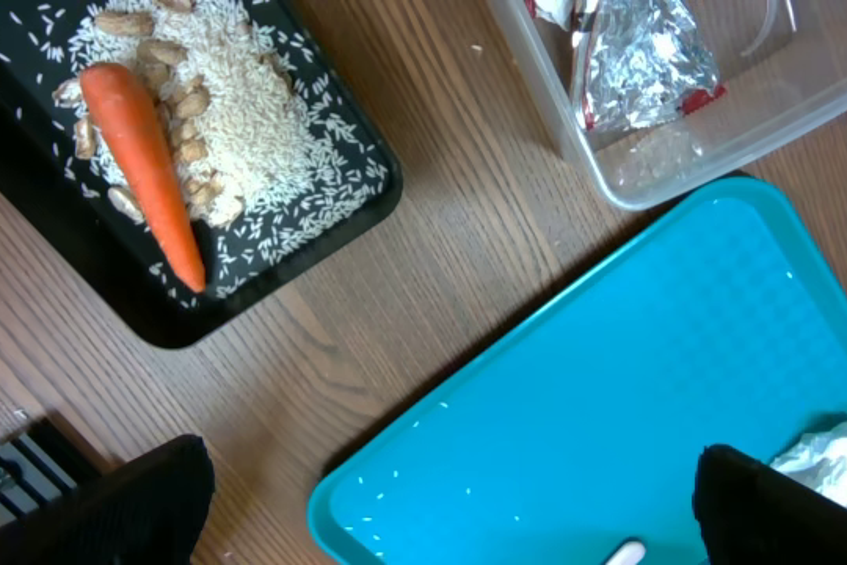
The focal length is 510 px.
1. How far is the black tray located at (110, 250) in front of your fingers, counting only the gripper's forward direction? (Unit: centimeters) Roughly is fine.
Roughly 22 cm.
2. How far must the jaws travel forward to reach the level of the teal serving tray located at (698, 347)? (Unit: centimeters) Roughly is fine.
Roughly 24 cm.
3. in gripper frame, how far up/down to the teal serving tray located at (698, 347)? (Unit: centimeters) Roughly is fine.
Down: 13 cm.
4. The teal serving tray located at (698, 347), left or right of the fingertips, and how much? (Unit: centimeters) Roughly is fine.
Right: 18 cm.
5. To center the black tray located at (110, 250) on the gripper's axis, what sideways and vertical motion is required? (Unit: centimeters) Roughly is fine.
Left: 21 cm; down: 5 cm.
